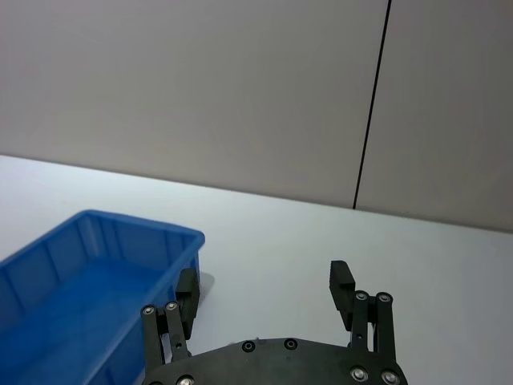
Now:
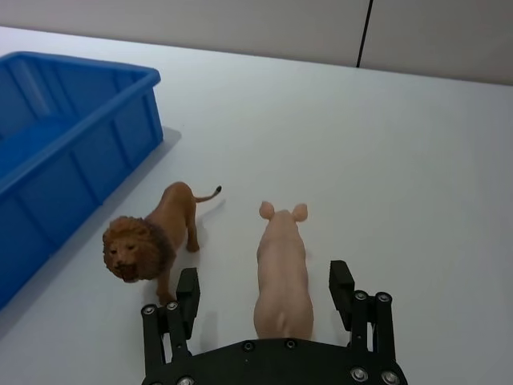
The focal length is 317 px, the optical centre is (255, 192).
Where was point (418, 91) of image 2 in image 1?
[407, 234]
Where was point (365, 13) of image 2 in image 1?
[357, 170]
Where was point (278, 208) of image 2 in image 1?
hidden
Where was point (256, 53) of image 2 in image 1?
[268, 193]
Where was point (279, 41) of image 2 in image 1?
[288, 185]
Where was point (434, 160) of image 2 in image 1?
[429, 305]
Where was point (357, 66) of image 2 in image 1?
[354, 207]
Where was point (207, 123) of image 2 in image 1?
[235, 266]
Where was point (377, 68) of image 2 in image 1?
[371, 209]
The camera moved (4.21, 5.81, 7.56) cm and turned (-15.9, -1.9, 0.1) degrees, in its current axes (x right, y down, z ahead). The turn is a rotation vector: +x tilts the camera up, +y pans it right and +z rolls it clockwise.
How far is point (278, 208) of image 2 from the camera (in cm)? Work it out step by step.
Same point in image 1: hidden, so can't triangulate
Estimated depth ≈ 26.3 cm
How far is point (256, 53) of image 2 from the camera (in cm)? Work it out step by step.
Same point in image 1: (268, 193)
Lens distortion: small
With the camera's turn undone = (268, 193) rotated by (15.9, 1.9, -0.1) degrees = (279, 103)
Shift in y = 103 - 53 = 50 px
Pixels from centre = 103 - 192 = -89 px
Depth = (focal length × move down - pixels from centre × move ahead) / shift = (317 × 5.81 - (-89) × 7.56) / 50 = (1841.77 - (-672.84)) / 50 = 2514.61 / 50 = 50.3 cm
